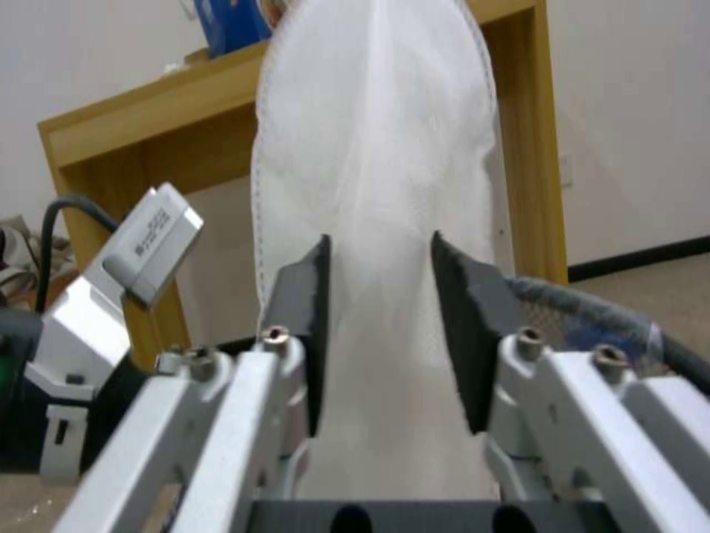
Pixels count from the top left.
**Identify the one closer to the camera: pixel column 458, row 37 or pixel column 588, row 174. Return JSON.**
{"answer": "pixel column 458, row 37"}

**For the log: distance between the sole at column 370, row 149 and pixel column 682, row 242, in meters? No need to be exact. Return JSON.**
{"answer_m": 1.6}

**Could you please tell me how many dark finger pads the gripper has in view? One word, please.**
Two

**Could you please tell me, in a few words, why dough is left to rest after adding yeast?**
So that it rises

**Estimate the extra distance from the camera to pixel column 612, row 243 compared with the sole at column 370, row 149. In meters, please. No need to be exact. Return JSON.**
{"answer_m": 1.2}

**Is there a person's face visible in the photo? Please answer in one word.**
No

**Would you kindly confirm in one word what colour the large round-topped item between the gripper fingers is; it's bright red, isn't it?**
White

